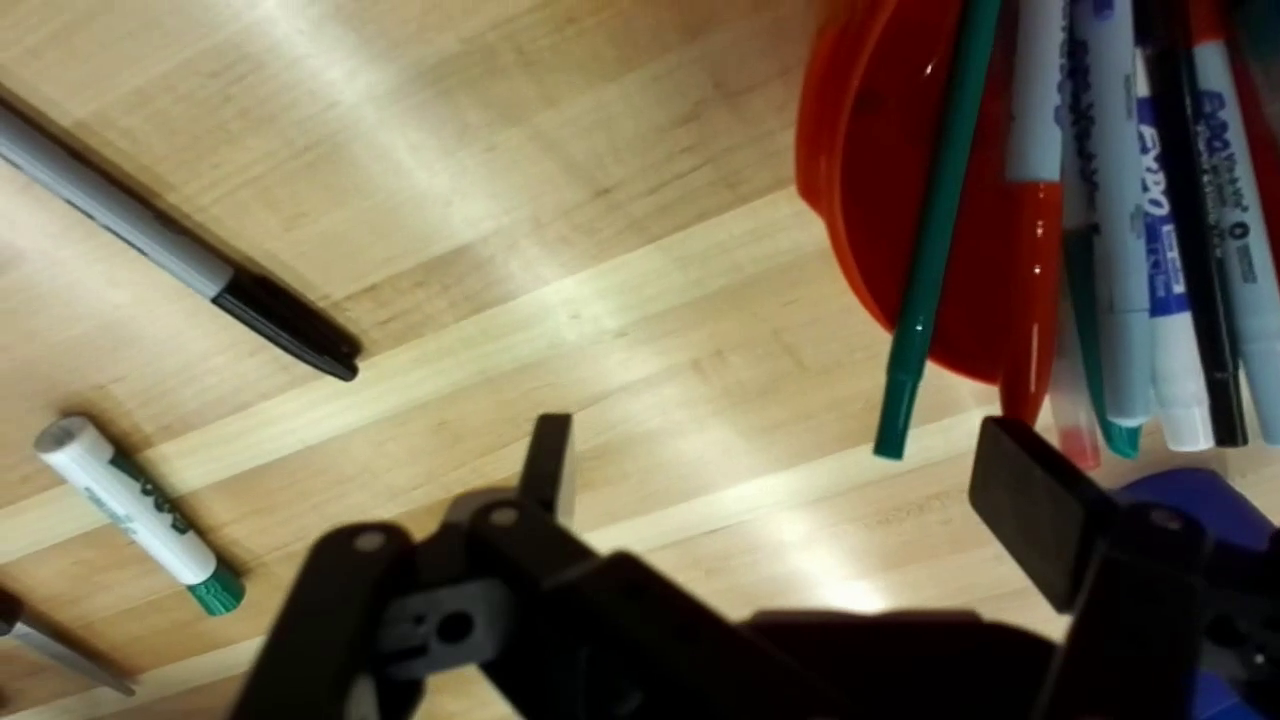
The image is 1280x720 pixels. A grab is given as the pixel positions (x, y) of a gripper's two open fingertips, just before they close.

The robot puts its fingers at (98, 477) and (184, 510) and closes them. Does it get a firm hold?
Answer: No

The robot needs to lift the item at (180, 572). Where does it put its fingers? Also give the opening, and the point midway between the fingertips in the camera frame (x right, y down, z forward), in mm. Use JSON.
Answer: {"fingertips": [[89, 515], [246, 528]], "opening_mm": 60, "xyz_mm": [-197, 67, 306]}

